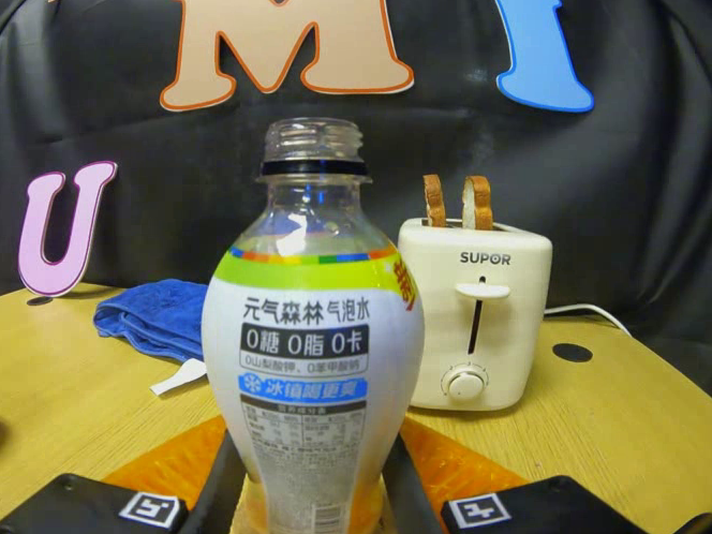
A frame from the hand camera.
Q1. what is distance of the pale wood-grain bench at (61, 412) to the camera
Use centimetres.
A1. The distance from the camera to the pale wood-grain bench at (61, 412) is 20.9 centimetres.

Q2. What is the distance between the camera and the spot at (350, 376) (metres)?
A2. The camera is separated from the spot at (350, 376) by 0.075 metres.

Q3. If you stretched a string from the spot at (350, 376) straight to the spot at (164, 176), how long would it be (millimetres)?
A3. The distance separating the spot at (350, 376) and the spot at (164, 176) is roughly 583 millimetres.

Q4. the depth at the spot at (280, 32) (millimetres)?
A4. The spot at (280, 32) appears at a camera distance of 390 millimetres.

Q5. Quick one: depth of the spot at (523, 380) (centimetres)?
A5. From the viewpoint of this photo, the spot at (523, 380) is 26.9 centimetres away.

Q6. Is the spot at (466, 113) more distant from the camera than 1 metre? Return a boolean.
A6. False

